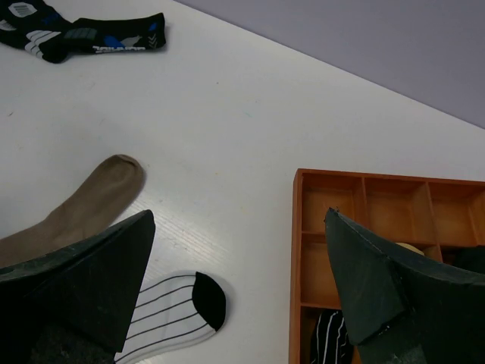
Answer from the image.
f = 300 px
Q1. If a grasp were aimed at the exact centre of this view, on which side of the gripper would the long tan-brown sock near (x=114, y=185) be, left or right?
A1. Left

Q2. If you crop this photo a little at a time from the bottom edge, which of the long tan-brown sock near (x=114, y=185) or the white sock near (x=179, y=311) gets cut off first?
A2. The white sock

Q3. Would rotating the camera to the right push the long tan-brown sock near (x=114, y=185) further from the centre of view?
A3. Yes

